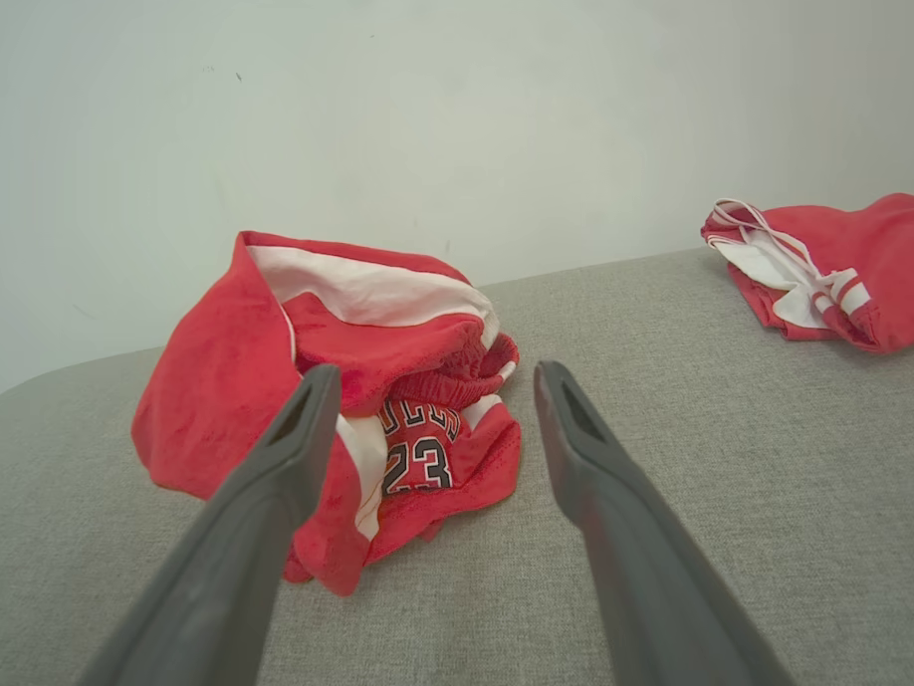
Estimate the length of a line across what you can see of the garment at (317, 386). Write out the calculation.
Physical size ≈ 14.9 cm
Edge pixels: (197, 304), (488, 504)
Size in pixels = √((488 − 197)² + (504 − 304)²) = 353 px
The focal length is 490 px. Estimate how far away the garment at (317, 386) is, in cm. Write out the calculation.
Distance = focal length × physical size / size in pixels = 490 × 14.9 / 353 = 20.7 cm
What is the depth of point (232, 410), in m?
0.18
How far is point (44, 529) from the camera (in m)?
0.29
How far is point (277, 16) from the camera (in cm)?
51.3
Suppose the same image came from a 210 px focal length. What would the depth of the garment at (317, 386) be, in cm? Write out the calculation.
Distance = focal length × physical size / size in pixels = 210 × 14.9 / 353 = 8.9 cm
